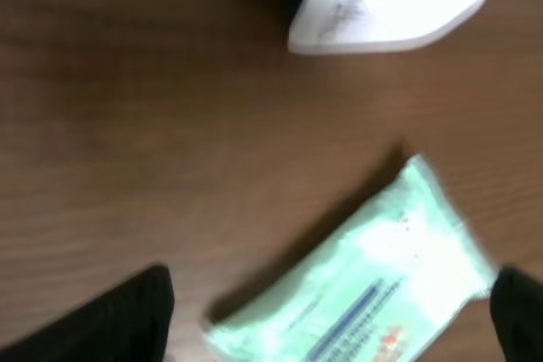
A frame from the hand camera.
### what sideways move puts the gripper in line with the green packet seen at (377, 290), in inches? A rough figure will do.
Something like 1 inch right.

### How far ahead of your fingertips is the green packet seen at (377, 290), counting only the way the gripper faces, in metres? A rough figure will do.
0.06 metres along the approach axis.

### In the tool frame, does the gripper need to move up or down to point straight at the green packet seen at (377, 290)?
Go down.

